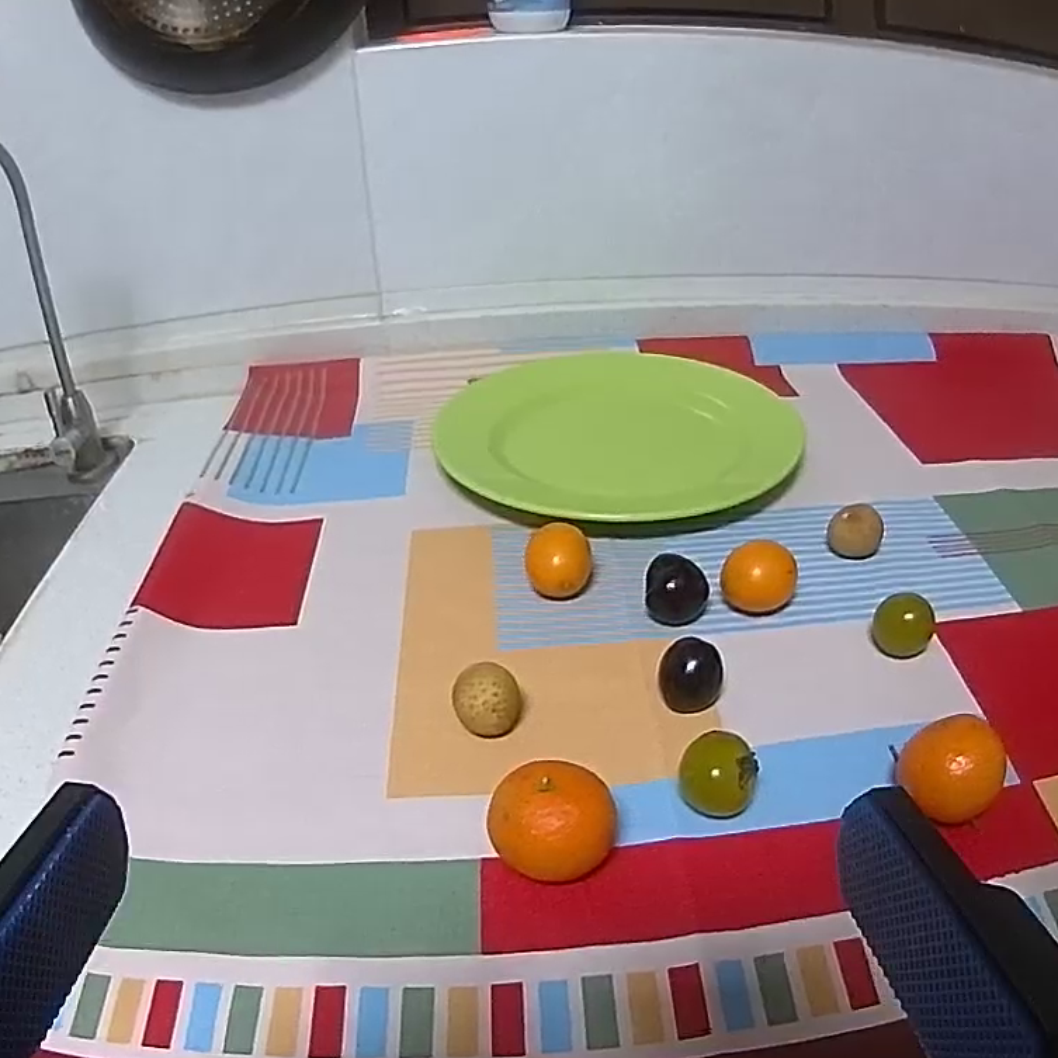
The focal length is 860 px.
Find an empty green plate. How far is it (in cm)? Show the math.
Position in the image: (620, 440)
Endpoints: (430, 448), (803, 429)
Size in pixels = √((803 − 430)² + (448 − 429)²) = 373 px
Real size ≈ 21.9 cm
Distance from the camera = focal length × real size ÷ size in pixels = 860 × 21.9 ÷ 373 = 50.5 cm
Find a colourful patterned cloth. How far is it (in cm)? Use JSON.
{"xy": [1027, 423], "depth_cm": 51.5}
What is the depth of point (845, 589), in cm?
38.2
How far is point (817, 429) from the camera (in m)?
0.520
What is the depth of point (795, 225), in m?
0.589
